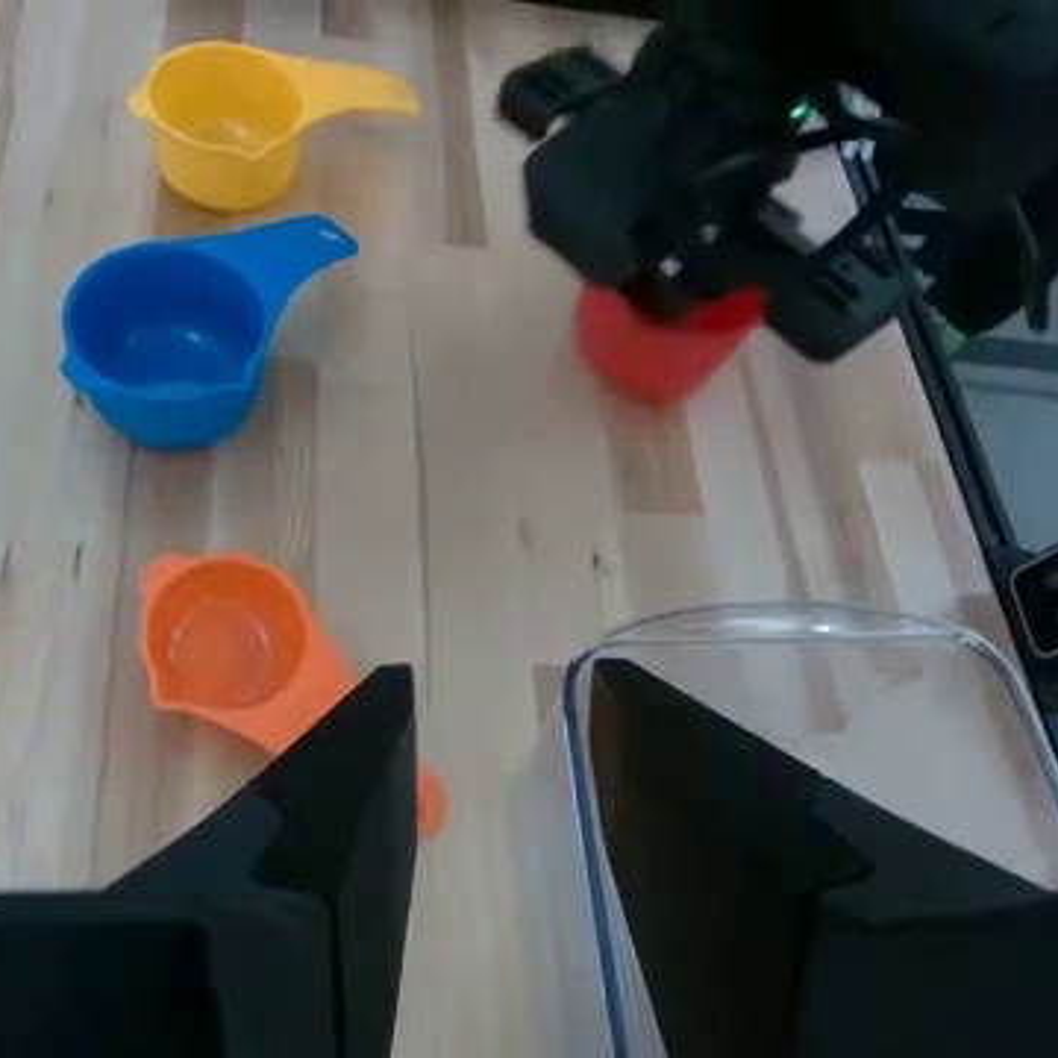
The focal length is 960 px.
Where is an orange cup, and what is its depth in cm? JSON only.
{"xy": [245, 665], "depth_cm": 35.3}
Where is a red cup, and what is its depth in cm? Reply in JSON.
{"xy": [656, 357], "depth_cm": 42.7}
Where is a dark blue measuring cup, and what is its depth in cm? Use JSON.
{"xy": [180, 298], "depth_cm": 41.1}
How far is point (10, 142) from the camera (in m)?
0.468
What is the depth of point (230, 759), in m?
0.347
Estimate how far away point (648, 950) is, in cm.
8.7
